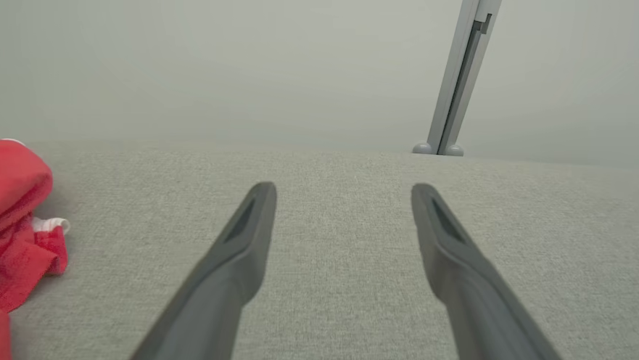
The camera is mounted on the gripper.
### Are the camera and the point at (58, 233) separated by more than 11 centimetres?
yes

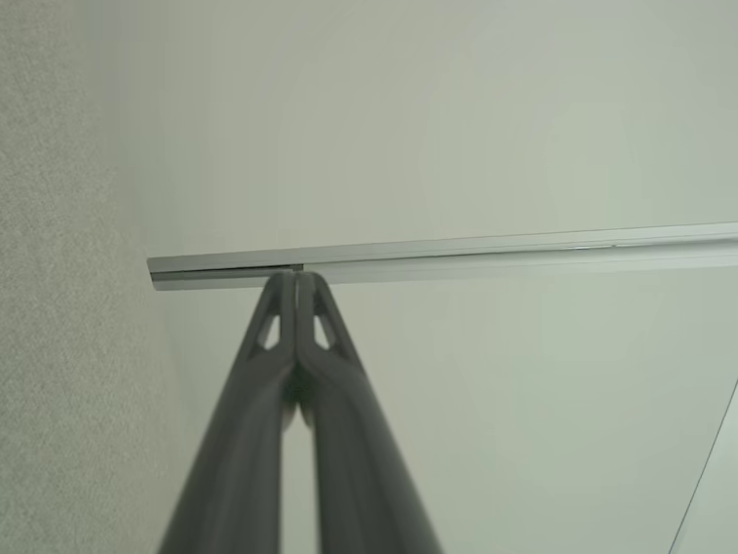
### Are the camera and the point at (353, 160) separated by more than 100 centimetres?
no

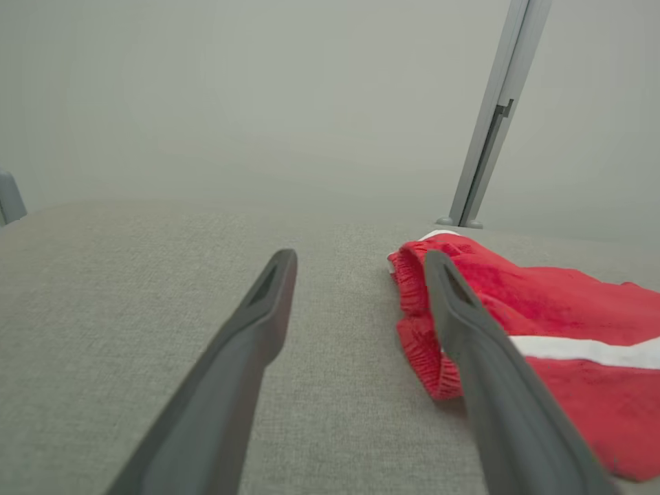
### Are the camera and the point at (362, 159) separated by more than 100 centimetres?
no

